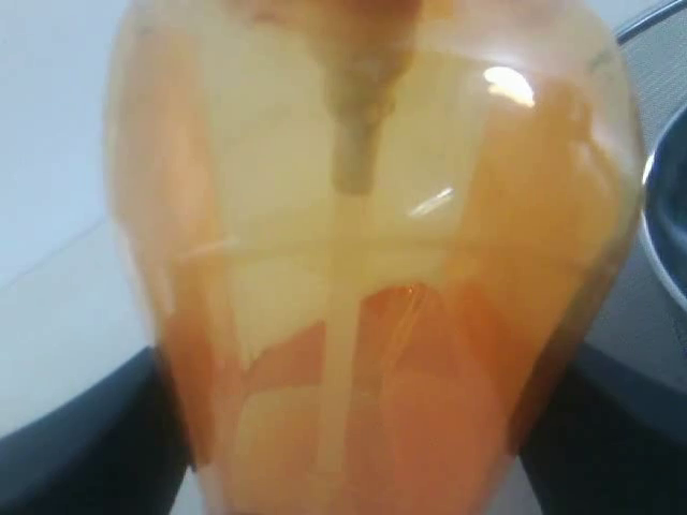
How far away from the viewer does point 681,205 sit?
18.6 centimetres

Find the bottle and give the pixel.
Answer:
(364, 278)
